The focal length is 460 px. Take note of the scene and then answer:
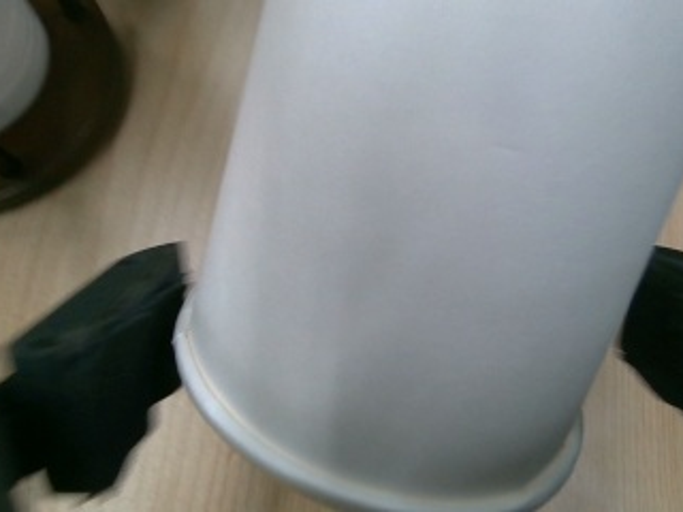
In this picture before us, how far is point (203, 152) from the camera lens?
179mm

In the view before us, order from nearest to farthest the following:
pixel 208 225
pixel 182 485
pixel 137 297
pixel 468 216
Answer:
pixel 468 216
pixel 137 297
pixel 182 485
pixel 208 225

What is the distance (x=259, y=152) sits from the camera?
0.06m

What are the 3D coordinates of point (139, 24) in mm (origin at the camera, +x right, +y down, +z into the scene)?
(-82, -94, 190)

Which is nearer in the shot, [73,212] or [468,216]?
[468,216]

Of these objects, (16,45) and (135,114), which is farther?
(135,114)

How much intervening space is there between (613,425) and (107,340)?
0.17 metres

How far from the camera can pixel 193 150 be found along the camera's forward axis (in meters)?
0.18

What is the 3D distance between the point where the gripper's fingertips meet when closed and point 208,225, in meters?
0.09

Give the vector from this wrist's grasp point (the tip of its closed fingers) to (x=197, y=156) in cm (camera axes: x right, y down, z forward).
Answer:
(-6.8, -4.5, 6.5)

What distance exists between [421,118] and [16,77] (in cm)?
16.2

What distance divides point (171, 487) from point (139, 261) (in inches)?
3.98

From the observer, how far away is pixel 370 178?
5.3 centimetres

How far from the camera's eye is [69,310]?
6.7 centimetres

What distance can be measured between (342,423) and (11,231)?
0.520 ft

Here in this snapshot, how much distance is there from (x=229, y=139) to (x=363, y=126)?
140 millimetres

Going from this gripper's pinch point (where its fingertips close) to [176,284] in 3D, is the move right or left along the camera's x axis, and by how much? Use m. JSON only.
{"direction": "left", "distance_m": 0.041}

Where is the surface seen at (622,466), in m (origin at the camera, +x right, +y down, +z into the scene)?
(0.101, 0.076, 0.163)

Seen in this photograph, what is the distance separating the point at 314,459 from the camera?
6.5cm

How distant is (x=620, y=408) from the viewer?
0.550 feet

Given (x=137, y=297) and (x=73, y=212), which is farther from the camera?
(x=73, y=212)

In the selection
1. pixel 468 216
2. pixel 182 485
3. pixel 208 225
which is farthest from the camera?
pixel 208 225

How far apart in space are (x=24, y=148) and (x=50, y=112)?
0.02 meters

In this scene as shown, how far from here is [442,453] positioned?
0.06 m

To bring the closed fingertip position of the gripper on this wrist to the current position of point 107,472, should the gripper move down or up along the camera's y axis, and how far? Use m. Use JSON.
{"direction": "down", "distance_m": 0.021}

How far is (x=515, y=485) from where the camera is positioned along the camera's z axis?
67 millimetres

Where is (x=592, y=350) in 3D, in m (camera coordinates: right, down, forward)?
(0.033, 0.012, 0.060)
